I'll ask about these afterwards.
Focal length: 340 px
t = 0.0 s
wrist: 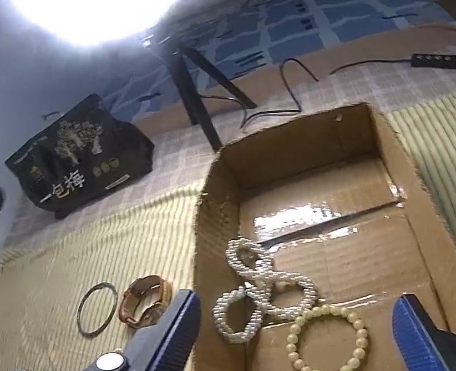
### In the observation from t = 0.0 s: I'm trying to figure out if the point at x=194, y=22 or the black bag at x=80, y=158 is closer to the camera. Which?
the black bag at x=80, y=158

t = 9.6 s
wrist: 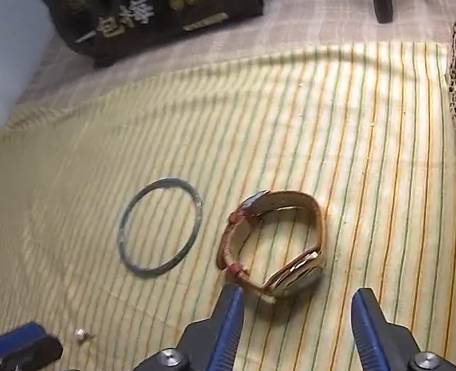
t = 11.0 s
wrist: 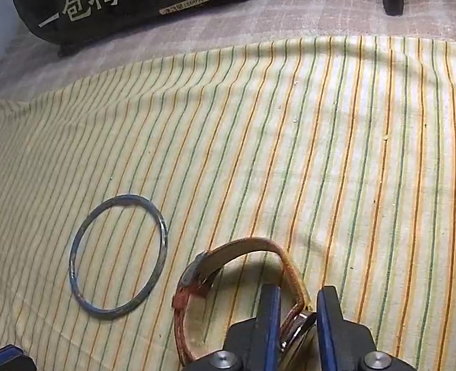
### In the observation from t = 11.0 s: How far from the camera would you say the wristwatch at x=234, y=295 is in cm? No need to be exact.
15 centimeters

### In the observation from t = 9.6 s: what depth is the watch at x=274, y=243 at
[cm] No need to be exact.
19 centimeters

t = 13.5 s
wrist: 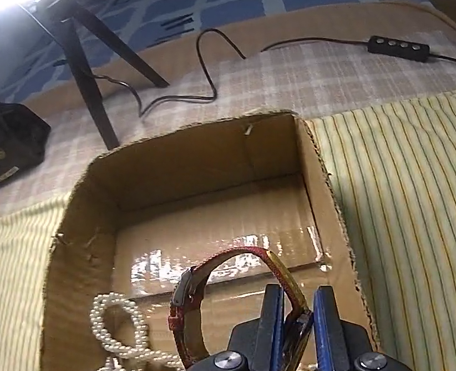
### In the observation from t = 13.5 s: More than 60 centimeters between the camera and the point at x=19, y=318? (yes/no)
no

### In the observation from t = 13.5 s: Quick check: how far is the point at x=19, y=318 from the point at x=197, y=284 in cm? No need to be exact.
24 centimeters

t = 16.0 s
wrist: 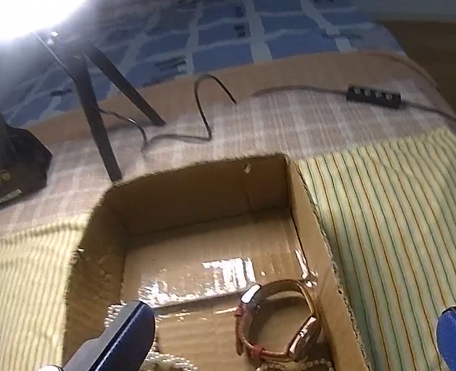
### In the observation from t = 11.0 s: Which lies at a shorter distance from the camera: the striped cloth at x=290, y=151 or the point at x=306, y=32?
the striped cloth at x=290, y=151

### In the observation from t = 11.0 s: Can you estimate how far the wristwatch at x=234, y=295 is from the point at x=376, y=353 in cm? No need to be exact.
8 centimeters

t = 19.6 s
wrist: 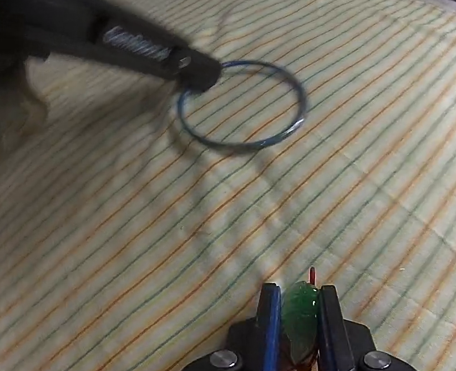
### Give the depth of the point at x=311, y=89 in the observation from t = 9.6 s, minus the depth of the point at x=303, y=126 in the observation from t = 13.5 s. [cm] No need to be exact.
3 centimeters

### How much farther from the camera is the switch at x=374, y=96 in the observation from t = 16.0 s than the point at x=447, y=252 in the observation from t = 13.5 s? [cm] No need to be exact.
21 centimeters

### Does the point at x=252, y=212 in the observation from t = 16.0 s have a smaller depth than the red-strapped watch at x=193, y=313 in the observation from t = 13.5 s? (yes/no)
no

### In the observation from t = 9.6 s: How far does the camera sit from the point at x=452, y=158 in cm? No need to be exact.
17 centimeters

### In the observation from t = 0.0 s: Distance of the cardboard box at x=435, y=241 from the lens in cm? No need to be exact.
20 centimeters

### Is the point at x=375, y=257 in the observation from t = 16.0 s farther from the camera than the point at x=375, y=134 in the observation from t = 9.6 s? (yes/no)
yes

